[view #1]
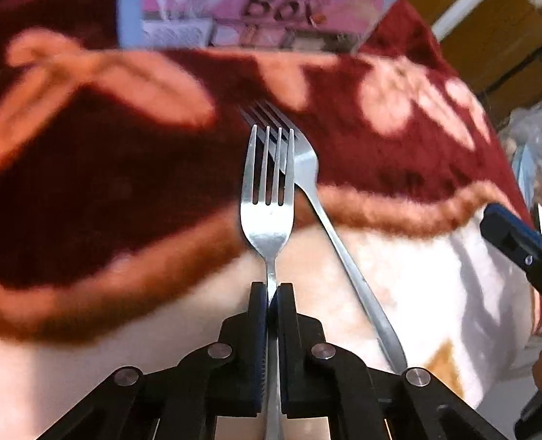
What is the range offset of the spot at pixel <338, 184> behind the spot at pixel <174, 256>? 3.9 cm.
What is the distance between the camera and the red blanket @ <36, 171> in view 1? 10.6 cm.
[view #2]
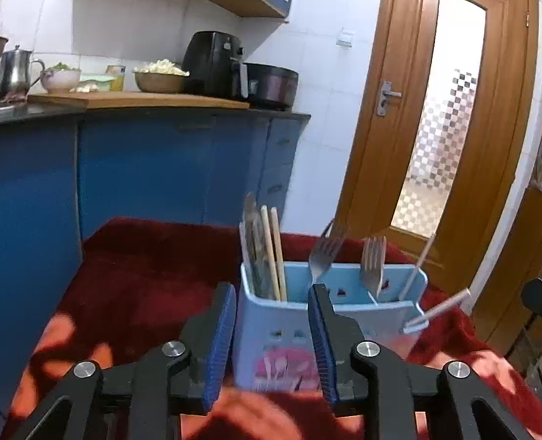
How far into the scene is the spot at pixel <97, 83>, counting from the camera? 80.7 cm.
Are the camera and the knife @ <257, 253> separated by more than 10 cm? Yes.
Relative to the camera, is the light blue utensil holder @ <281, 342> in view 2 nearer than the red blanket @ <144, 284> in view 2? Yes.
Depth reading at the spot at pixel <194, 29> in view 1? 14.9 cm.
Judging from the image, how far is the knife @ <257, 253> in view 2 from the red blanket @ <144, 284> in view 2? 18.8 cm.
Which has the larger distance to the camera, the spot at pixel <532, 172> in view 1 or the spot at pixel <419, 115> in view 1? The spot at pixel <532, 172> in view 1.
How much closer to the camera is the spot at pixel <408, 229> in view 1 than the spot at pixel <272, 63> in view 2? 134.6 cm.
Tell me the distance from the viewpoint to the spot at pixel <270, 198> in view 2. 148.1 cm.
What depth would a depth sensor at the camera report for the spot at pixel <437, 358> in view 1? 15.0 cm.
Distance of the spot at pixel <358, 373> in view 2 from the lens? 7.1 cm.
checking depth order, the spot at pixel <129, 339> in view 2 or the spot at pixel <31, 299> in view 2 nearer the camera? The spot at pixel <129, 339> in view 2.
